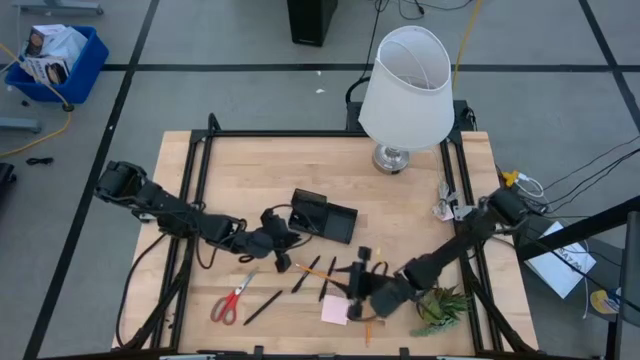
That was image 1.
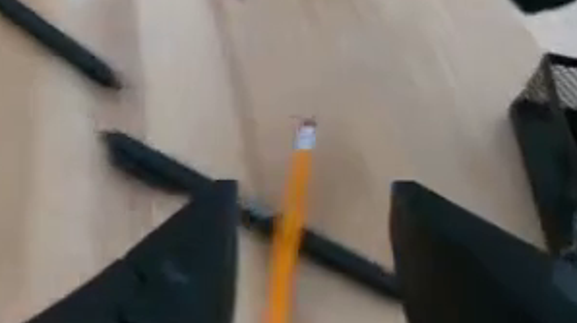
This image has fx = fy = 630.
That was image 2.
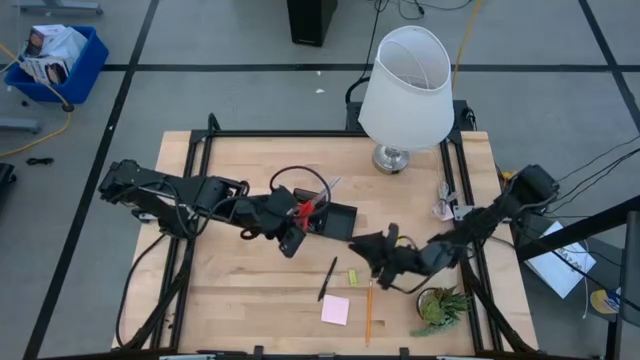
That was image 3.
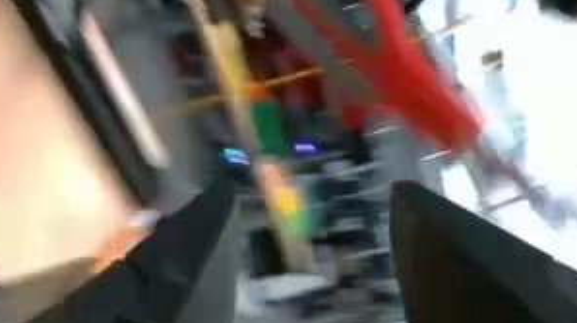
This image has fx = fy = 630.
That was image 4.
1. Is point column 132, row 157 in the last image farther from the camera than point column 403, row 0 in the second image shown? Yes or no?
Yes.
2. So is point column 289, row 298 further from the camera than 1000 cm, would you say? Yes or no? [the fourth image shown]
No.
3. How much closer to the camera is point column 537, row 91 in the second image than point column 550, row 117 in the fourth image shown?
405.5 cm.
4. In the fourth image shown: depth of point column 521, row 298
Roughly 6.8 cm.
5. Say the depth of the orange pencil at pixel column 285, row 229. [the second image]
Roughly 24.7 cm.
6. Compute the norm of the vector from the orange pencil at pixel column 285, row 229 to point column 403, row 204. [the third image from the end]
Roughly 14.9 cm.
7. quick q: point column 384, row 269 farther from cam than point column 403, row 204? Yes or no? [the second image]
Yes.
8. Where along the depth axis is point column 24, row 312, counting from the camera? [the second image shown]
Roughly 20.8 cm.
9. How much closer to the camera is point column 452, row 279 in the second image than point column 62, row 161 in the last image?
49.4 cm.
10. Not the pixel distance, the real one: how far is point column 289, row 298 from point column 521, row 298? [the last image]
Roughly 475.4 cm.
